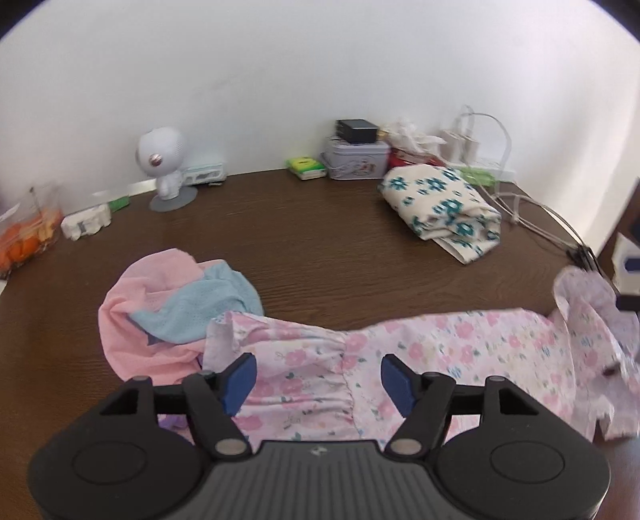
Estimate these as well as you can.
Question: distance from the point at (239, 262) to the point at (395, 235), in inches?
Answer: ~8.1 in.

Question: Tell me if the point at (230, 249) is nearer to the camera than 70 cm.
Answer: Yes.

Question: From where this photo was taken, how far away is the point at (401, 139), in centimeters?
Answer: ~46.8 cm.

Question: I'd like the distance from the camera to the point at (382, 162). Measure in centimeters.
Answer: ~48.8 cm.

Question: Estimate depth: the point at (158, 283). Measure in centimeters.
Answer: ~25.9 cm.

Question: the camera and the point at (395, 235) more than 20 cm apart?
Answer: Yes.

